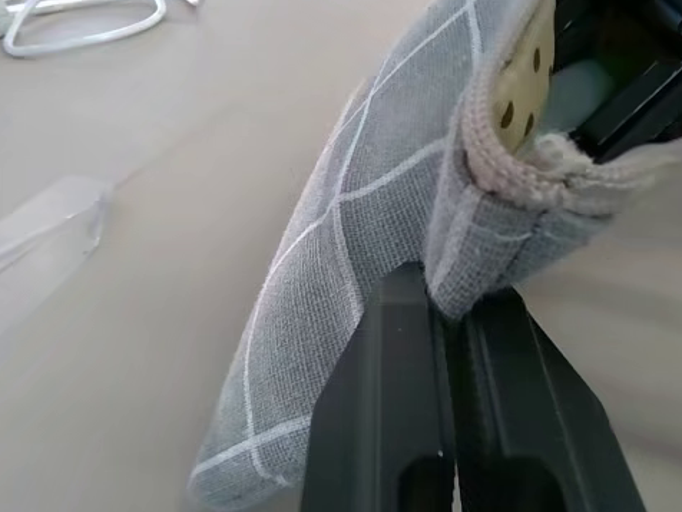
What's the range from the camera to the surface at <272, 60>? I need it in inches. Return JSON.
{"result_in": 14.1}
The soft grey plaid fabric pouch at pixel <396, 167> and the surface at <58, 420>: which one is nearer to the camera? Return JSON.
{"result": "soft grey plaid fabric pouch at pixel <396, 167>"}
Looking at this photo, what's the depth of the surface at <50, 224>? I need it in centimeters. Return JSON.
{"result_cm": 23.4}
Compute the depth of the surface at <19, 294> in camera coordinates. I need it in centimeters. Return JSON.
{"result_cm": 20.1}
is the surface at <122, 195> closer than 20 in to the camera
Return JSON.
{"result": true}
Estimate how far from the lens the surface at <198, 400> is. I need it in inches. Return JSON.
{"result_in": 6.0}
